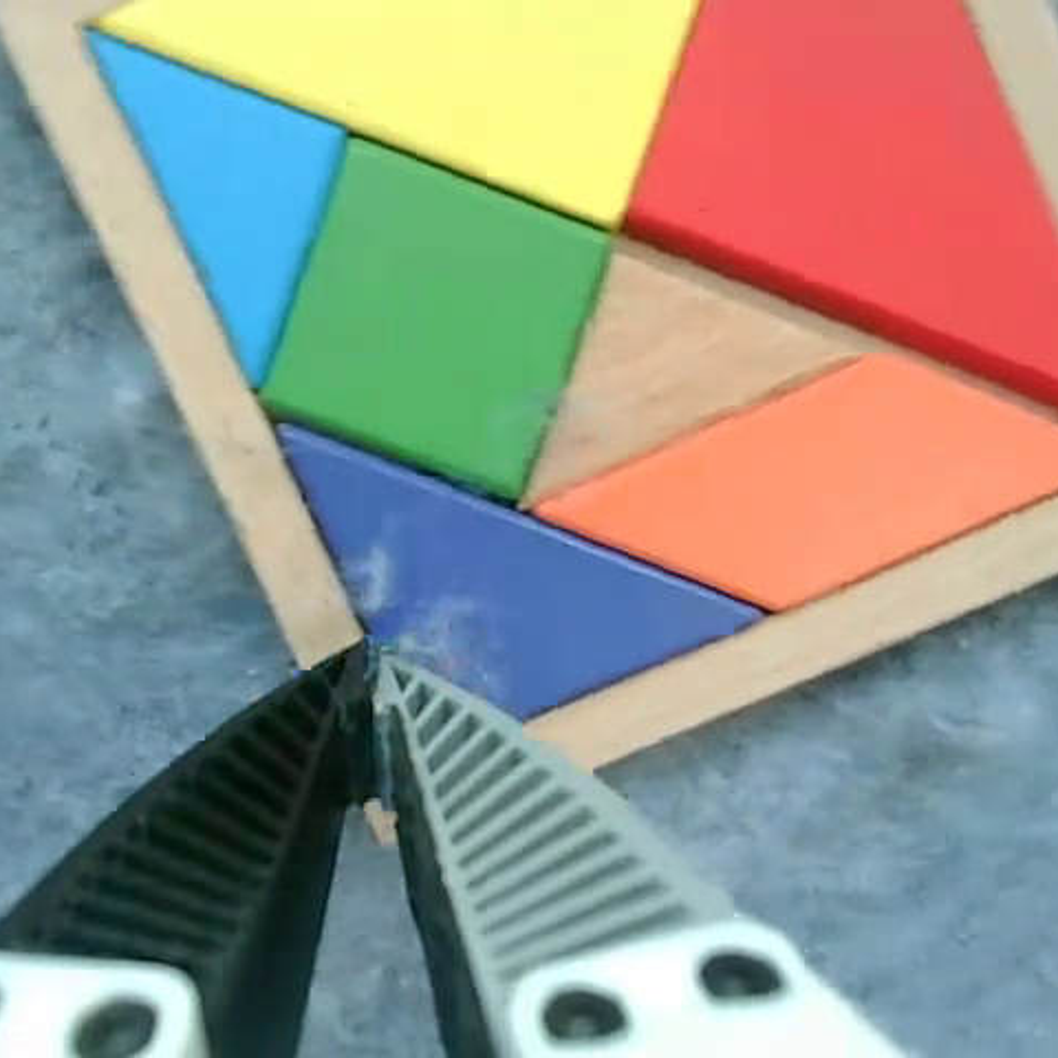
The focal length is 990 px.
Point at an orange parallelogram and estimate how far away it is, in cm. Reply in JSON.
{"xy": [834, 477], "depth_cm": 12.9}
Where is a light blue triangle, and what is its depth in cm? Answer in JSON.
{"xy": [228, 188], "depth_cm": 12.6}
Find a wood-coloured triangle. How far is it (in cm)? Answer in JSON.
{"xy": [671, 355], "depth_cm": 12.8}
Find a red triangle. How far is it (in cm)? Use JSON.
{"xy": [858, 164], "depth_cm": 12.6}
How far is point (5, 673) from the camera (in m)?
0.138
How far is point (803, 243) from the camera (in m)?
0.126
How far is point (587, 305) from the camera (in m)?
0.127
